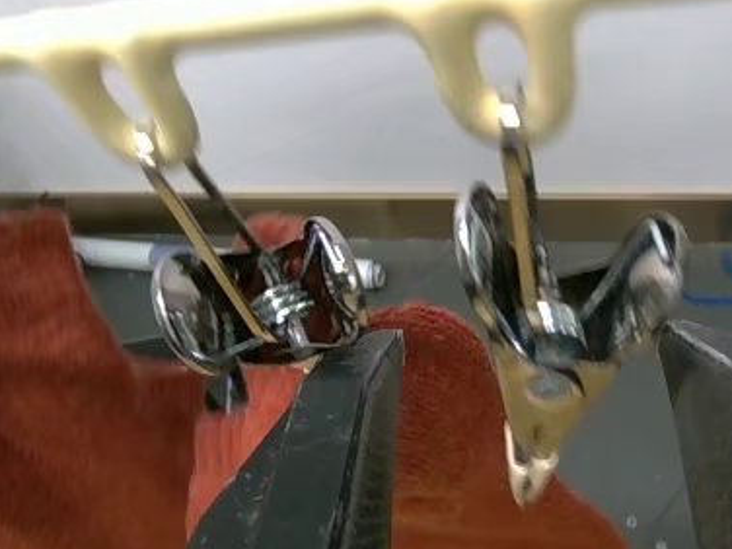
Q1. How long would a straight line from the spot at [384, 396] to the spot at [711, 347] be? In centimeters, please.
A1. About 3.7 cm

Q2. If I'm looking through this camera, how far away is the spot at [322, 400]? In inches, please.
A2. About 3.1 in

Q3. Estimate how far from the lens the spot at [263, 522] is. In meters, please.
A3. About 0.066 m

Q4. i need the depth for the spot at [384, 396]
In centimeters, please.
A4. About 8.4 cm

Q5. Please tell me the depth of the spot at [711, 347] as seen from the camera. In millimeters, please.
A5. About 82 mm

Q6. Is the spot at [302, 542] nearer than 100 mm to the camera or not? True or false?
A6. True

